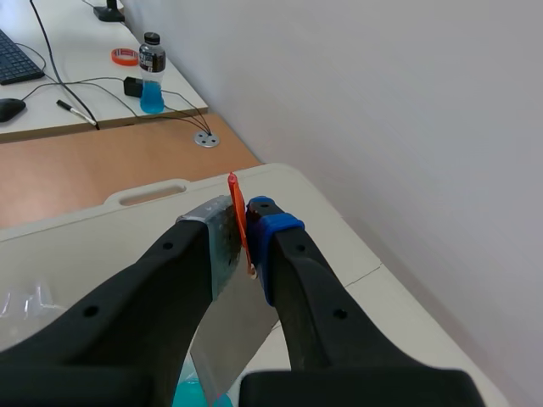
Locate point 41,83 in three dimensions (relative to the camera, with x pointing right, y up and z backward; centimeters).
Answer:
(-66.3, 33.3, -92.3)

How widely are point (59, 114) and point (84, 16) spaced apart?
2.119ft

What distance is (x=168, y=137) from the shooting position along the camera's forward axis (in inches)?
36.48

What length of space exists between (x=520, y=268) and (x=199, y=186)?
0.51m

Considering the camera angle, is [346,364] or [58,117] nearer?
[346,364]

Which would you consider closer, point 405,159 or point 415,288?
point 405,159

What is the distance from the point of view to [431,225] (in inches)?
23.43

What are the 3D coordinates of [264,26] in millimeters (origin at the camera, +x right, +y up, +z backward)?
(-30, 421, -793)

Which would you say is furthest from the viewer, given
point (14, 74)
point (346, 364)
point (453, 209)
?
point (14, 74)

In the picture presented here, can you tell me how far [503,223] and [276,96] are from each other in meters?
0.56

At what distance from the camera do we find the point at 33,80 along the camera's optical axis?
92.2 cm

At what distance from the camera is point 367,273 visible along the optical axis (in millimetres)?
506

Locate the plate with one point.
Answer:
(227, 335)

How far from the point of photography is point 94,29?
121.0 cm

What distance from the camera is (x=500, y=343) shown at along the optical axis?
0.55 metres

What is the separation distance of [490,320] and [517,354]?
6.0cm

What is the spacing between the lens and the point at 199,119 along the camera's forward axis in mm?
1021

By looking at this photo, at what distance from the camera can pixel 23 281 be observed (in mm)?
372

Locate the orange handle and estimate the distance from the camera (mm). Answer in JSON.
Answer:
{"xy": [240, 220], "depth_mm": 121}
